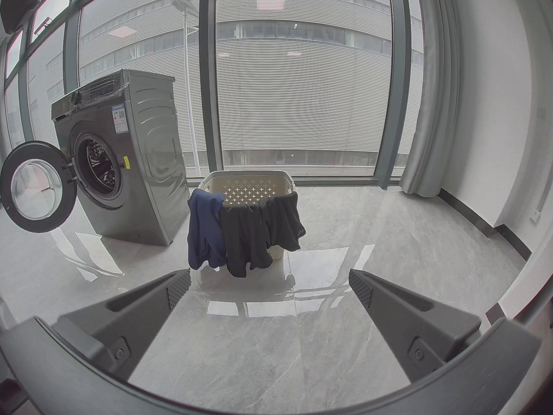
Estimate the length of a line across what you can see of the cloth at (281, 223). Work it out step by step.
Real size ≈ 12.7 cm
Edges: (266, 227), (299, 219)
Apparent size = √((299 − 266)² + (227 − 219)²) = 34 px
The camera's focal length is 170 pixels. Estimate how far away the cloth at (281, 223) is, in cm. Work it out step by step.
Depth = focal length × real size ÷ apparent size = 170 × 12.7 ÷ 34 = 63.5 cm
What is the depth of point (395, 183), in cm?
147.6
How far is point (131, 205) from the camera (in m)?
0.672
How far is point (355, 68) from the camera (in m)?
1.085
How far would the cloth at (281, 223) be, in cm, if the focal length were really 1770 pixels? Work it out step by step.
Depth = focal length × real size ÷ apparent size = 1770 × 12.7 ÷ 34 = 661.1 cm
